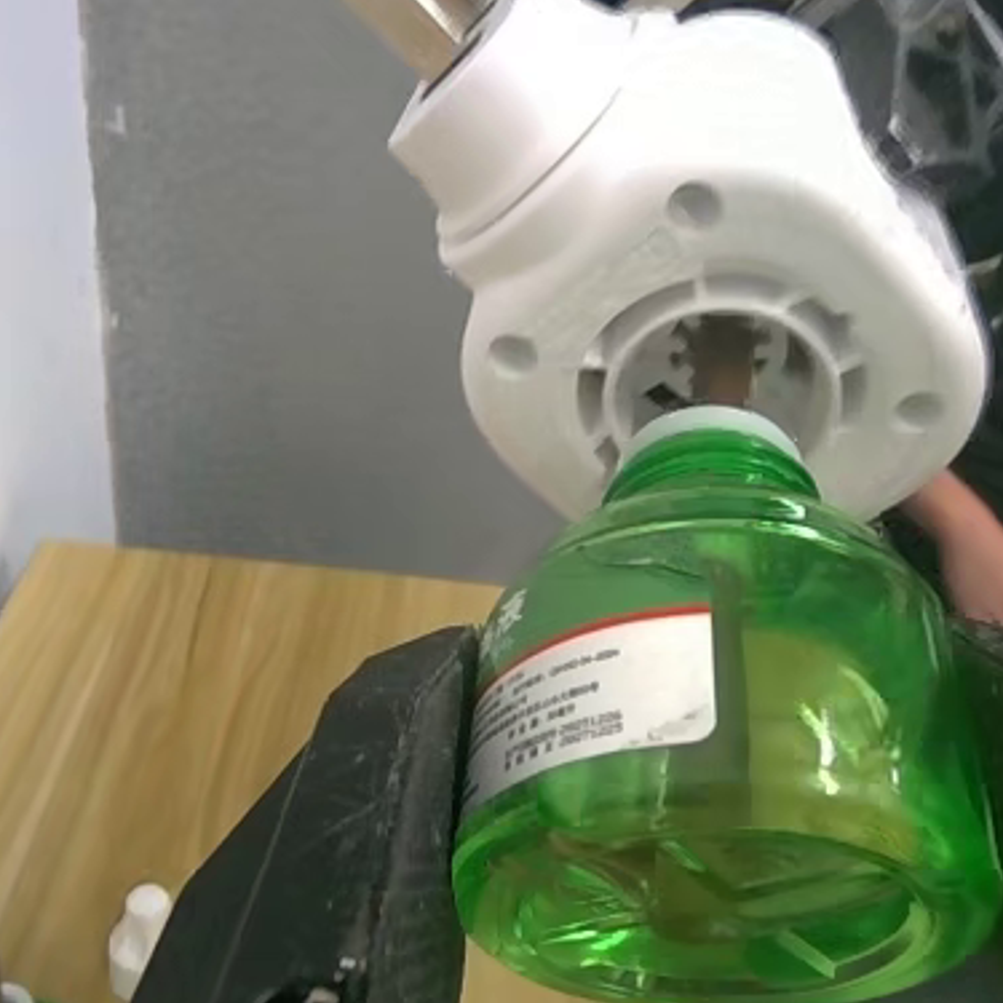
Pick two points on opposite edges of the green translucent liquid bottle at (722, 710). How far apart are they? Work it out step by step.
True span ≈ 3.8 cm
Opposite edges: (477, 710), (964, 710)
Span in the image = 964 - 477 = 487 px
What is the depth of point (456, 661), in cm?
8.6
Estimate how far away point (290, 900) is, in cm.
6.2
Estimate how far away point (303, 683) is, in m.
0.50
